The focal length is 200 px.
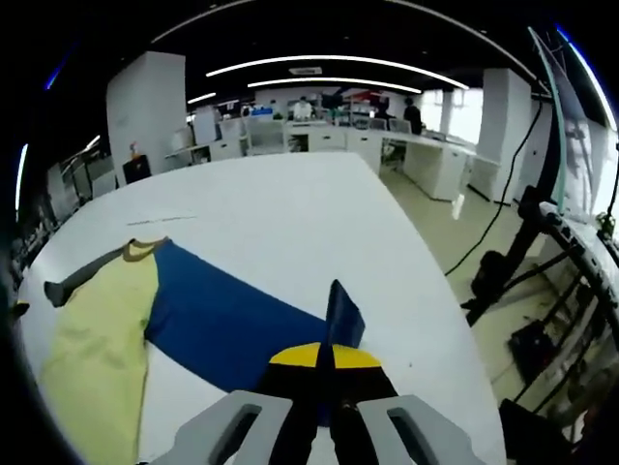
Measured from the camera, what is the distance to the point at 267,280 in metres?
0.260

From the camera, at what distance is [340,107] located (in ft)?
14.727

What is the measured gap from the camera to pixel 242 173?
624 mm

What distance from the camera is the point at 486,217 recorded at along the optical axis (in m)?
2.152

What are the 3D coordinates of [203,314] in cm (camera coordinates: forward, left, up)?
(20.5, 13.8, -7.7)

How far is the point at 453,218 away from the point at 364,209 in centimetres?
222.9

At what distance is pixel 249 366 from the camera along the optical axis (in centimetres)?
16.2

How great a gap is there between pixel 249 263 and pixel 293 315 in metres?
0.116

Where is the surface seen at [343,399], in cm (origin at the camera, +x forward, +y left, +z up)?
(6.3, -0.9, -5.8)

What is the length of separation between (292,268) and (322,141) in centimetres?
211.9

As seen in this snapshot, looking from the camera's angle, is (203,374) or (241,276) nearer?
(203,374)

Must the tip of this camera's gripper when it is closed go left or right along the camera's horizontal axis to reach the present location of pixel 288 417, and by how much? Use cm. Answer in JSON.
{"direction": "left", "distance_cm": 2.2}

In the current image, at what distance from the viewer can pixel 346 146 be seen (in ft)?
6.712

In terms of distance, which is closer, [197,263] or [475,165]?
[197,263]

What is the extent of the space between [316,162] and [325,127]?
5.383ft

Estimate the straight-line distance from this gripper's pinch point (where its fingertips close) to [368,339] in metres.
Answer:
0.086

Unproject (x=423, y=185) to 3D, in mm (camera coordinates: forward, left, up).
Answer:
(2613, -1476, 909)

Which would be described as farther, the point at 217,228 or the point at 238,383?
the point at 217,228

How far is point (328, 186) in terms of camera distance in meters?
0.506

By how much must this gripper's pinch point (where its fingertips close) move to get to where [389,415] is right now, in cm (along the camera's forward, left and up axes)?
(-7.4, -1.4, -0.6)

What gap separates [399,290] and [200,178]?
2.421 ft

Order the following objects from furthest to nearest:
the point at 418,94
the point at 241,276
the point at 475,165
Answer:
the point at 418,94
the point at 475,165
the point at 241,276

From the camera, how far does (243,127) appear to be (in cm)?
190.7

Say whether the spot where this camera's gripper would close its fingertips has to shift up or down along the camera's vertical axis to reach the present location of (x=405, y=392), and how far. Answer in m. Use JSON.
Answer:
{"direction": "down", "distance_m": 0.078}

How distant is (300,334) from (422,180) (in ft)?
9.954

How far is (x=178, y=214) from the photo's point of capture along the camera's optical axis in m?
0.418

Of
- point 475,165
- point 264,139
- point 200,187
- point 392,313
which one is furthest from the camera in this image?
point 475,165
